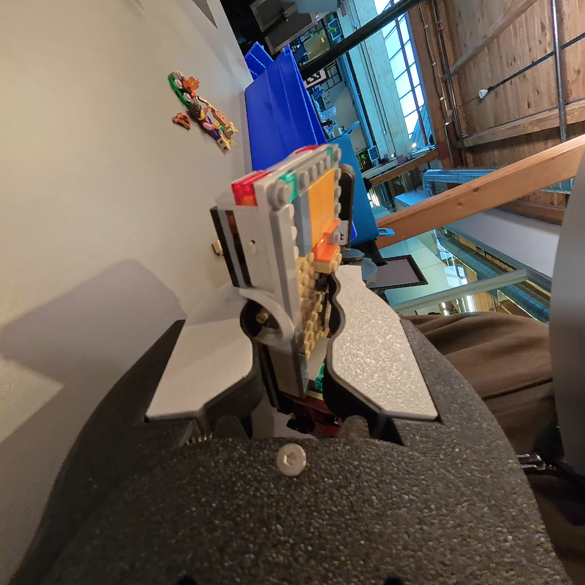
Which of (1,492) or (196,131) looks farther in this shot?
(196,131)

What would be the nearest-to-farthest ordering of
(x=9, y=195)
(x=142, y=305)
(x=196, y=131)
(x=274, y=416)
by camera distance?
(x=9, y=195)
(x=142, y=305)
(x=274, y=416)
(x=196, y=131)

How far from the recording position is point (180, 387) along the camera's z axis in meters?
0.07

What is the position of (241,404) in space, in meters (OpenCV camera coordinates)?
(-0.015, 0.032, 0.071)

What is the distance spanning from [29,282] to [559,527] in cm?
34.2

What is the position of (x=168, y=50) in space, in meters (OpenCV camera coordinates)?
(-0.128, -0.248, 0.252)

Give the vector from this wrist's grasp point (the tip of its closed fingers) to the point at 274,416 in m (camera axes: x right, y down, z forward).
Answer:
(-0.015, 0.119, 0.074)

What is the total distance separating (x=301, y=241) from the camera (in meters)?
0.09

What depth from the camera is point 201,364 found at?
0.245 feet

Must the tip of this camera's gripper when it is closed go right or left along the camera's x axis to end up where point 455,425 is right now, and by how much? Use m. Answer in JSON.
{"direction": "right", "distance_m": 0.040}

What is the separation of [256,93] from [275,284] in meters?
0.49

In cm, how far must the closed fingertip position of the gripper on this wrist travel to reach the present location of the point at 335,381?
8.3

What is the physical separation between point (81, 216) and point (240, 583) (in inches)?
6.07

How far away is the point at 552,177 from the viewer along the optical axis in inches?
55.51

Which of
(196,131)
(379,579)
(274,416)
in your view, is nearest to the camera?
(379,579)

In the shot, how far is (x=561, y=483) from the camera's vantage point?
18.5cm

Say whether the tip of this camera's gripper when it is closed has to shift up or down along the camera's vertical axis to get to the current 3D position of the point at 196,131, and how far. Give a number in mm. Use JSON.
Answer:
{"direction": "up", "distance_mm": 157}

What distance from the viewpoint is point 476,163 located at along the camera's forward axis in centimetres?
475.3

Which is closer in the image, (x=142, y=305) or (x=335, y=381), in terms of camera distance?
(x=335, y=381)

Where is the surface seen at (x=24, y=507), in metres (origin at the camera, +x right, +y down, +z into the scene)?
(-0.086, 0.068, 0.078)

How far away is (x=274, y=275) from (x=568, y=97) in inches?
182.48

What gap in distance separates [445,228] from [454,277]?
4.294 feet

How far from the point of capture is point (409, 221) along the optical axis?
1650 millimetres

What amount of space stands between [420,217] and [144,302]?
1.83 metres

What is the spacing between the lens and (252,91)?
0.44 meters

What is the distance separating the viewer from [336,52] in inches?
46.93

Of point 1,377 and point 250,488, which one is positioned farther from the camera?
point 1,377
